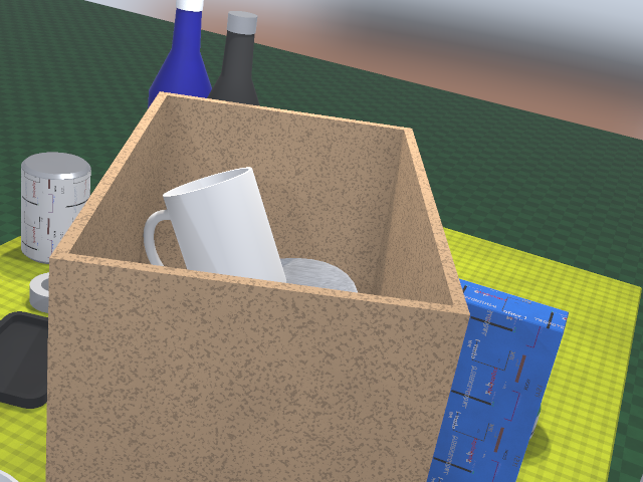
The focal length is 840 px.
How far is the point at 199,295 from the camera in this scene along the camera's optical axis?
0.518m

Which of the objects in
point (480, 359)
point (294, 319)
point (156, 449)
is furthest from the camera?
point (480, 359)

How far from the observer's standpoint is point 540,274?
1.119 m

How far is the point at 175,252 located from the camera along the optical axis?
918mm

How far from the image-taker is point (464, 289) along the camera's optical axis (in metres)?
0.648

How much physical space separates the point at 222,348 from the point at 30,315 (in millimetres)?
367

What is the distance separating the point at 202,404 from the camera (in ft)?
1.813

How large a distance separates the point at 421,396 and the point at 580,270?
66.9 centimetres

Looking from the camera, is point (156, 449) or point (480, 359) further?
point (480, 359)

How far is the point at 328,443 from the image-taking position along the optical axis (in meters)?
0.566

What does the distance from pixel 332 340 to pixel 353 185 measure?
14.72 inches

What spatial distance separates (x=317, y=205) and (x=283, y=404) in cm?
37.2

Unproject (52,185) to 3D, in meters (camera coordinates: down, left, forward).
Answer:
(-0.060, 0.289, 0.900)

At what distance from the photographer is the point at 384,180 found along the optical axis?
88.2 centimetres

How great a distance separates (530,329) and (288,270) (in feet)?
0.974

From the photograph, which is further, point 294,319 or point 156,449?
point 156,449

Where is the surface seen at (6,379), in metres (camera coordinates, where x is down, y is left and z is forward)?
(0.123, 0.279, 0.743)

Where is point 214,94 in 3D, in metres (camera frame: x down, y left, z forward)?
(-0.153, 0.112, 0.880)

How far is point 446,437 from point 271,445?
0.176 metres

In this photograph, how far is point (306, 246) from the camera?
91.5 centimetres

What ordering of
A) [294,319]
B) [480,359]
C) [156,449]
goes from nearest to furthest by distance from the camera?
[294,319] < [156,449] < [480,359]

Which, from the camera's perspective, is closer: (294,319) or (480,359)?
(294,319)

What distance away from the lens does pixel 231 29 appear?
0.854 meters
